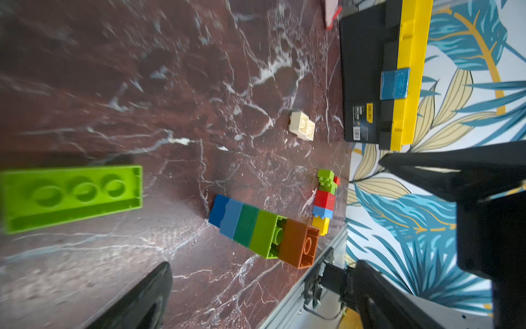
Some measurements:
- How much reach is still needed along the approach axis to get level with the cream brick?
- 26.2 cm
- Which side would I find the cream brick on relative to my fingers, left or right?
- right
